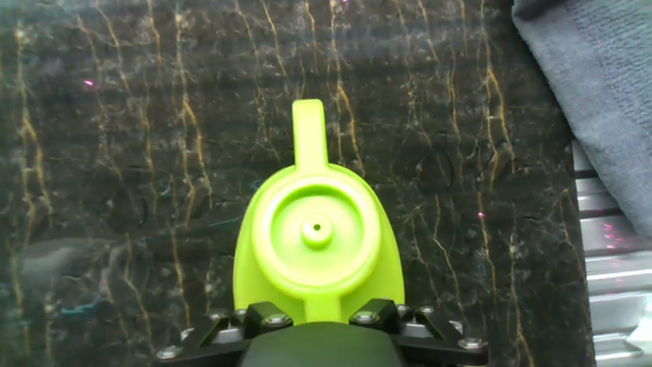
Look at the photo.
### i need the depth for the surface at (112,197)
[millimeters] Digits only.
434

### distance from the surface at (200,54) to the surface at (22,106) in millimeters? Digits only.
171

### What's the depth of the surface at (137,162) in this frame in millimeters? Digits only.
436

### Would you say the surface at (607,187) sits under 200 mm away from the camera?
Nope.

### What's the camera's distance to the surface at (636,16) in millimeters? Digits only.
452

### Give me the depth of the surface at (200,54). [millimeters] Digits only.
441

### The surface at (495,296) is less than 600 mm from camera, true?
Yep.

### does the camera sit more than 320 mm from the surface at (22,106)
Yep.

